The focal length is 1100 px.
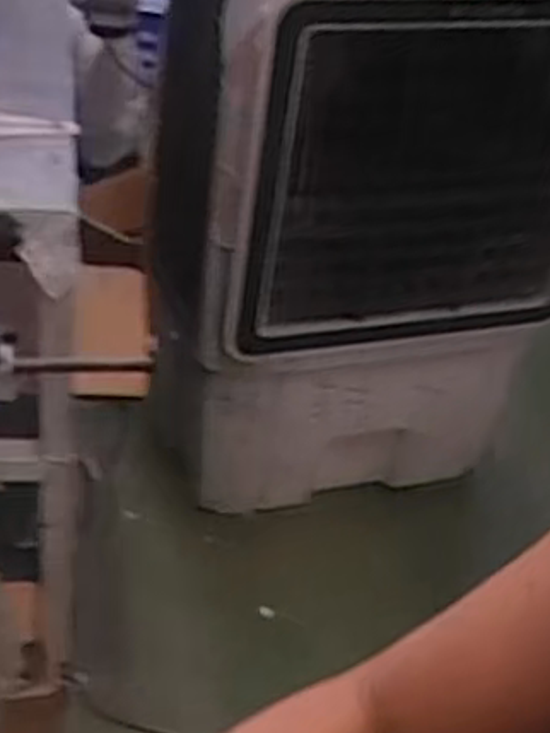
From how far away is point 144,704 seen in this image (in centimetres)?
172.0

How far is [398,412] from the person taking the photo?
1.995 metres

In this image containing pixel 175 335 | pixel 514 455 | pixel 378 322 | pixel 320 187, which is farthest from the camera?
pixel 514 455

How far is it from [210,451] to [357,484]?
0.344 meters

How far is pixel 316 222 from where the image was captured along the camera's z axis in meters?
1.672

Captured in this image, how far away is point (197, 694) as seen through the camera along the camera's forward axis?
1.910 meters

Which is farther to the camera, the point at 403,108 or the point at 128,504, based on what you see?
the point at 128,504

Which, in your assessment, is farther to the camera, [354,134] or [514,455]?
[514,455]

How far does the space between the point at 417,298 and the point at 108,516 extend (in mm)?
684

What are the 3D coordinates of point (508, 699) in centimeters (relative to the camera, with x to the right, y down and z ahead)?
(9.0, 12.9, 42.3)

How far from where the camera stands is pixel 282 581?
2.033m

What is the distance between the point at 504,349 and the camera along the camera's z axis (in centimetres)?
201.6

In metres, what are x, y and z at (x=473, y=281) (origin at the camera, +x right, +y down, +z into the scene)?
(0.324, -0.138, 1.833)

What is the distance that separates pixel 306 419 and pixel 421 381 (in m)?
0.219

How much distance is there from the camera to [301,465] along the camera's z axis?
2.001 metres

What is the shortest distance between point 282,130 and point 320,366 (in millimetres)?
434

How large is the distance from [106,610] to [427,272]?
2.694 ft

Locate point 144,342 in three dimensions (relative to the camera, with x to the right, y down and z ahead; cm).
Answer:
(-21.7, -3.9, 181.7)

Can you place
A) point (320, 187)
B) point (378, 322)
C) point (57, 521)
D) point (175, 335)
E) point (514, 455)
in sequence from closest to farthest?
1. point (57, 521)
2. point (320, 187)
3. point (378, 322)
4. point (175, 335)
5. point (514, 455)

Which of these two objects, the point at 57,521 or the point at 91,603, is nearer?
the point at 57,521

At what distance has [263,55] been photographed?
1.465m

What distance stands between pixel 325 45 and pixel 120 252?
0.785 meters

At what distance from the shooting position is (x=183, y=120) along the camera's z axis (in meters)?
1.807
